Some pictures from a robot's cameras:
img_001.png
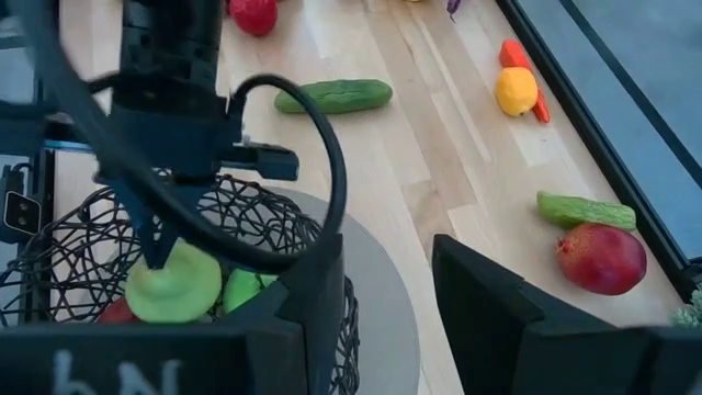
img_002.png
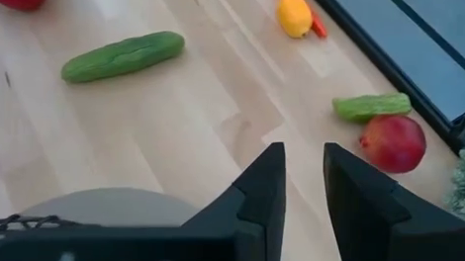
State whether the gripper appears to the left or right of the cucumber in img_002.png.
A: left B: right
B
